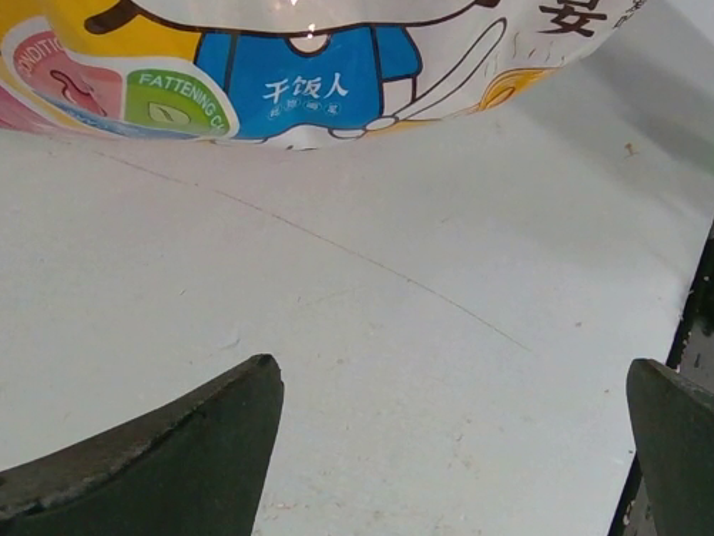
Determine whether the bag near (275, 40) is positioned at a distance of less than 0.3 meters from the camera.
Yes.

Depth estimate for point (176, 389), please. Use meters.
0.294 meters.

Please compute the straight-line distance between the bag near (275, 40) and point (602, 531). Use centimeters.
31.9 centimeters.

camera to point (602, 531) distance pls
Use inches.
13.3 inches.

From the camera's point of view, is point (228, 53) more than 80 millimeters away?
Yes.

